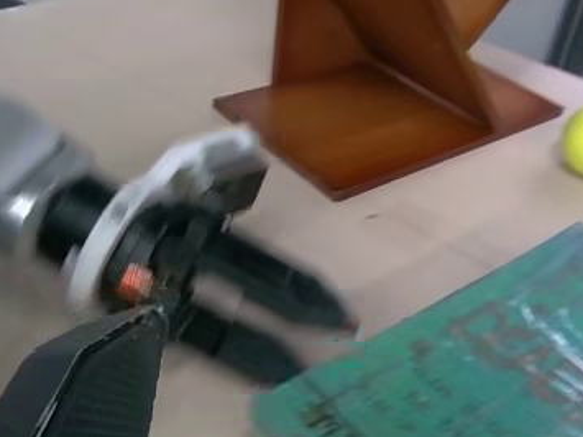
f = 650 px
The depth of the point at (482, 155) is 505 mm.
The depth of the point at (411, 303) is 361 mm.
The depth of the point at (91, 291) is 264 mm.
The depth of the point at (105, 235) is 263 mm.
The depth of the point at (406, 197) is 446 mm.
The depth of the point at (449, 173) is 478 mm.
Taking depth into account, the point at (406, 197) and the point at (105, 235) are 241 mm apart.
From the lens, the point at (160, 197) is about 277 mm away.
